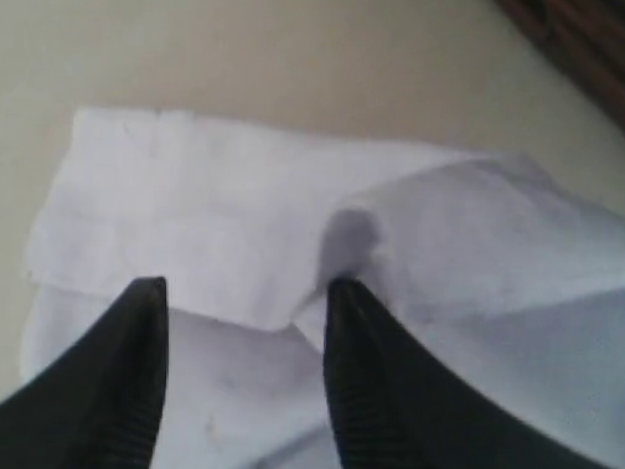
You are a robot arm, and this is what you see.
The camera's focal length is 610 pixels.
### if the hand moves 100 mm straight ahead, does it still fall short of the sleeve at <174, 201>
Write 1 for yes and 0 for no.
0

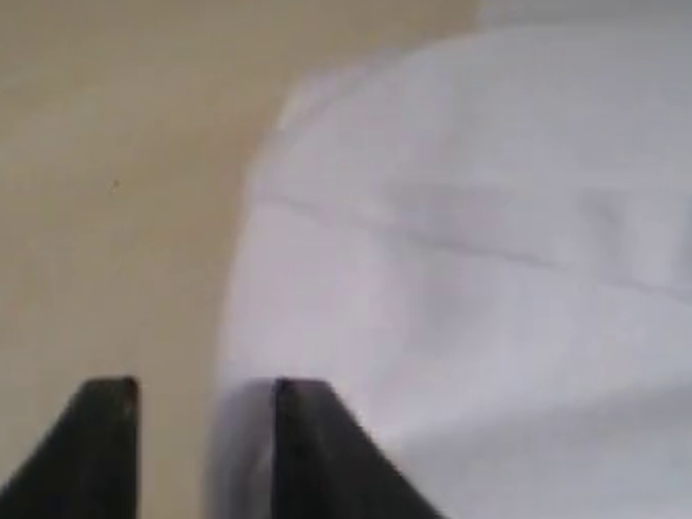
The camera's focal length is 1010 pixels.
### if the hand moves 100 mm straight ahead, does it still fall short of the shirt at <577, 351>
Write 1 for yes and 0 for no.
0

